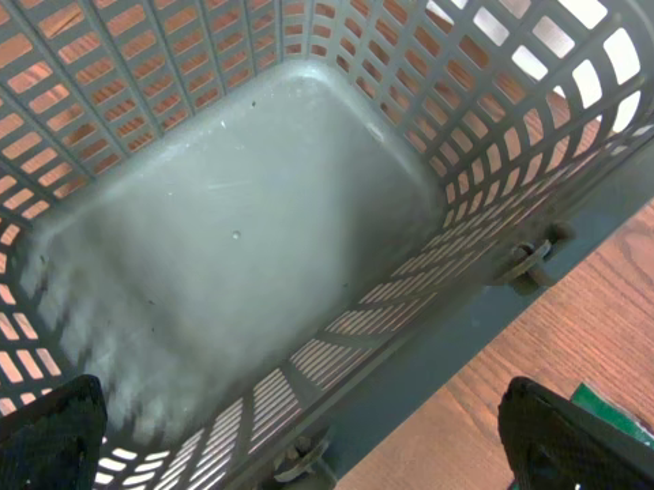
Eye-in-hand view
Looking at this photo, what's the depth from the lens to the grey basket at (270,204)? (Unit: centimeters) I'd estimate 40.6 centimeters.
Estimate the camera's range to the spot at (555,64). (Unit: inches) Maybe 10.6 inches.
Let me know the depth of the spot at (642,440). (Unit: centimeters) 40.7 centimeters or so.
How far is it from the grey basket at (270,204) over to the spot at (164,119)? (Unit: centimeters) They're about 12.1 centimeters apart.
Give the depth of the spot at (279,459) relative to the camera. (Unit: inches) 5.6 inches or so.
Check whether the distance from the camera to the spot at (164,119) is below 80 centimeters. yes
